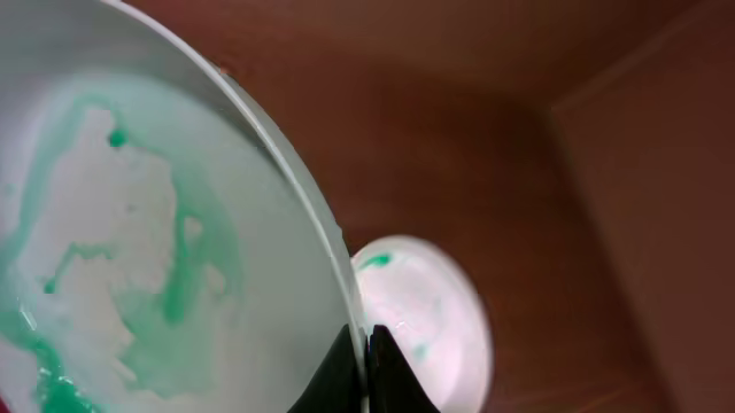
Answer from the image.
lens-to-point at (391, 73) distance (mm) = 525
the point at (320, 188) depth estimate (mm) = 382
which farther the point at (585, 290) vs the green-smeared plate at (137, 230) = point at (585, 290)
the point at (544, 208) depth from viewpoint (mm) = 577
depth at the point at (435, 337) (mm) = 370
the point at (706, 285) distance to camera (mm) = 530
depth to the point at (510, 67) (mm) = 616
